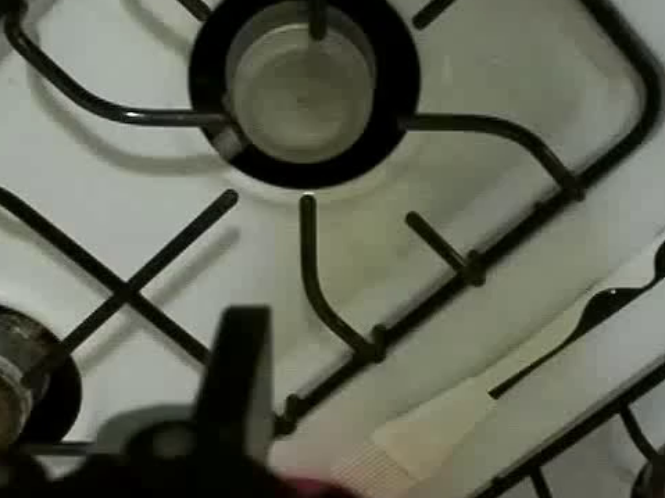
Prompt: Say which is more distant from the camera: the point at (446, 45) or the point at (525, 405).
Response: point at (525, 405)

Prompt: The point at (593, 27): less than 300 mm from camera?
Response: nope

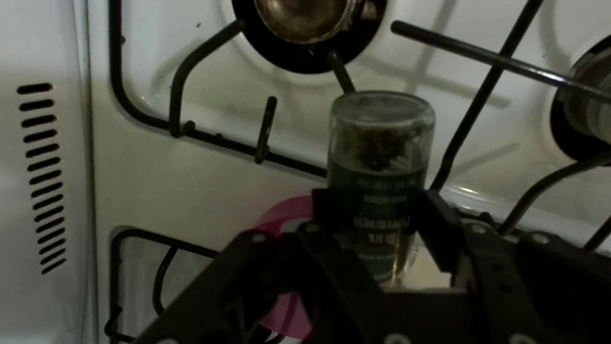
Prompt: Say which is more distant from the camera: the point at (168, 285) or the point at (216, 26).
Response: point at (168, 285)

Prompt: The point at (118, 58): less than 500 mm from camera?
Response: yep

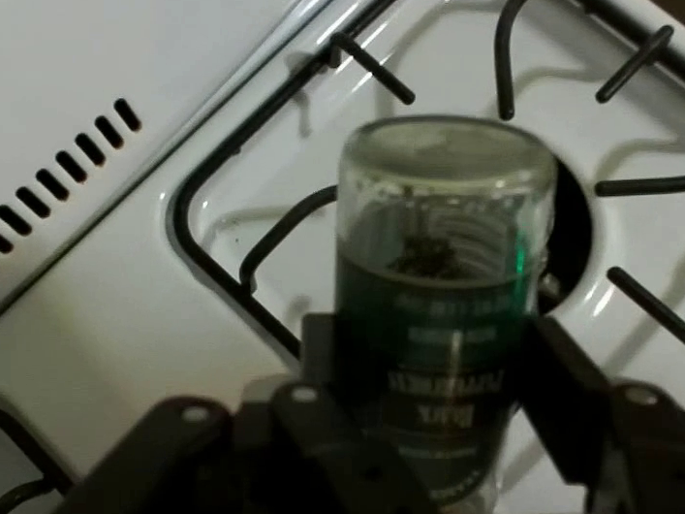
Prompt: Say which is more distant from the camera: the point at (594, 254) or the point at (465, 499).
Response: point at (594, 254)

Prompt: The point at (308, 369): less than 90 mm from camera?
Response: nope

